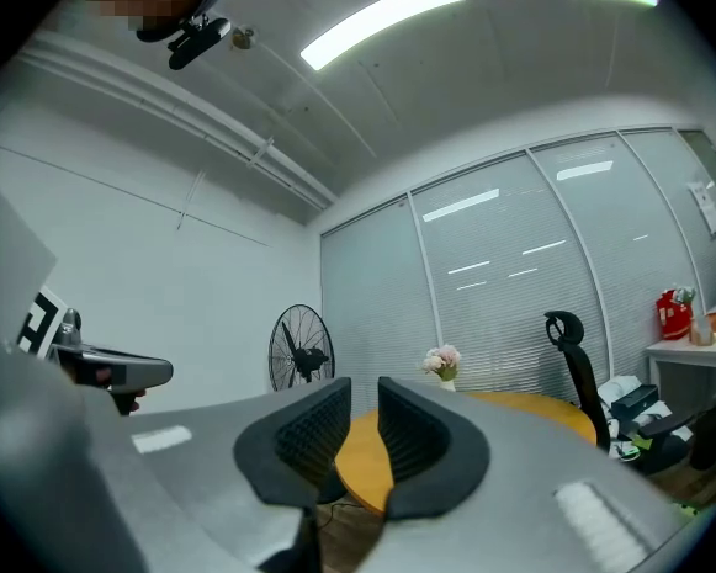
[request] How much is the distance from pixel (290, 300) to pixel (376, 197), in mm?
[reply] About 1409 millimetres
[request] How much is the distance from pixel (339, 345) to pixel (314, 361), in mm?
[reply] About 477 millimetres
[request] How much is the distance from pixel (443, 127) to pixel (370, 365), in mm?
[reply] About 2477 millimetres
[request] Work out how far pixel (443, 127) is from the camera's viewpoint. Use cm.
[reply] About 151.6 centimetres
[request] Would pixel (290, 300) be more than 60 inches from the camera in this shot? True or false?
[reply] True
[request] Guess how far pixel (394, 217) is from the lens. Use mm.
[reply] About 1660 millimetres
